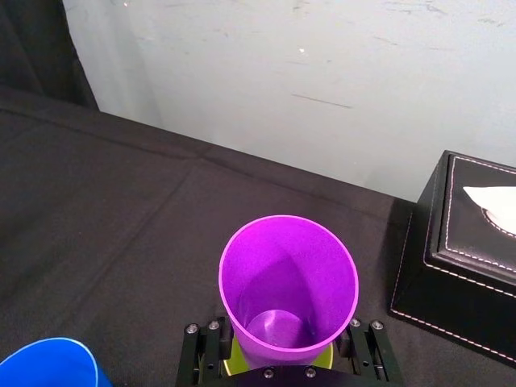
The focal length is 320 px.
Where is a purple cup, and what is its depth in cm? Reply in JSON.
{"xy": [289, 278], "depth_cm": 18.4}
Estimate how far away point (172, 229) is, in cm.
34.4
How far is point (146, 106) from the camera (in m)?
0.851
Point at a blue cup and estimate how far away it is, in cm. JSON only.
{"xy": [56, 362], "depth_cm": 19.5}
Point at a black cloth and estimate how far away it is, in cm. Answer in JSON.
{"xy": [122, 210], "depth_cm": 36.2}
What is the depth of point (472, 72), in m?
0.476
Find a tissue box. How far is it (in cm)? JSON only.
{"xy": [455, 281], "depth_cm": 21.4}
